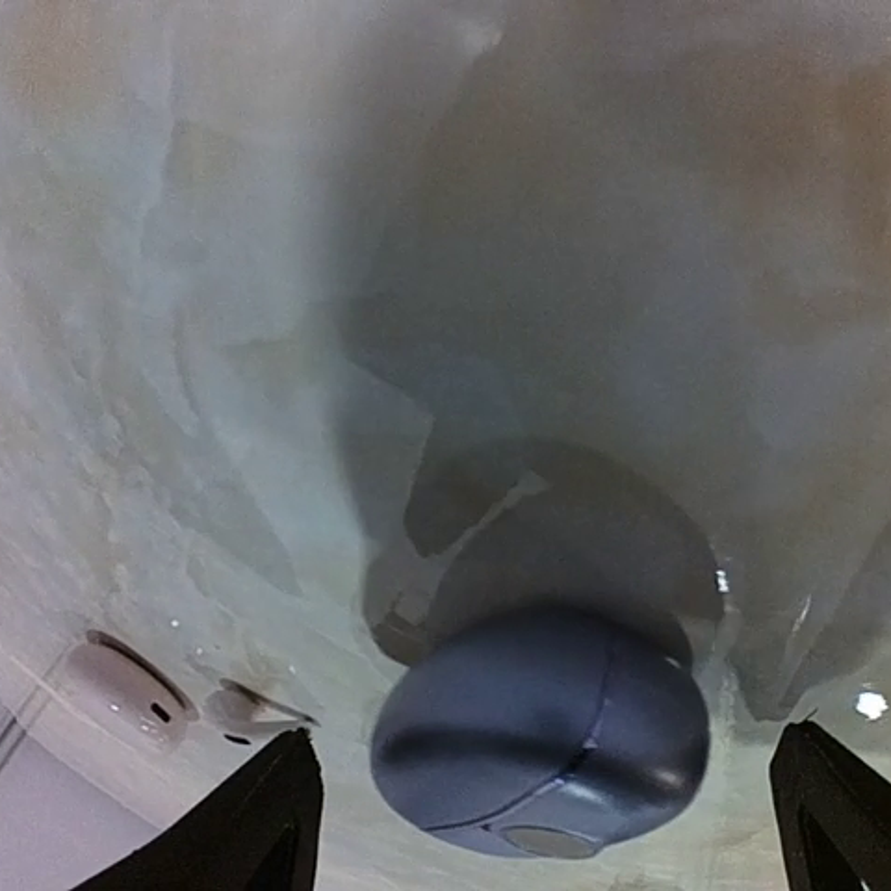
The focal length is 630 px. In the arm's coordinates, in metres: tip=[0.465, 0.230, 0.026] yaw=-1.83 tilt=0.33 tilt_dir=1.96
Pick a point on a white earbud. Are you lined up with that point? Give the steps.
White earbud: at (101, 682)
Where the gripper would land: (546, 769)
Gap right in the picture ≈ -0.147 m
Gap up in the picture ≈ -0.054 m, ignoring height (the point only appears above the landing spot because of the viewpoint)
Picture right, in the arm's axes = (cos(yaw), sin(yaw)) = (cos(-1.83), sin(-1.83)) = (-0.256, -0.967)
Picture up, in the arm's axes = (-sin(yaw), cos(yaw)) = (0.967, -0.256)
Move = gap right × picture right + gap up × picture up = -0.147 × (-0.256, -0.967) + (-0.054) × (0.967, -0.256) = (-0.015, 0.156) m
New position = tip + move = (0.465, 0.230) + (-0.015, 0.156) = (0.450, 0.386) m
Distance to move = √((-0.015)² + 0.156²) = 0.157 m
Lined up (within 0.02 m)? 0.157 ≥ 0.02, so no
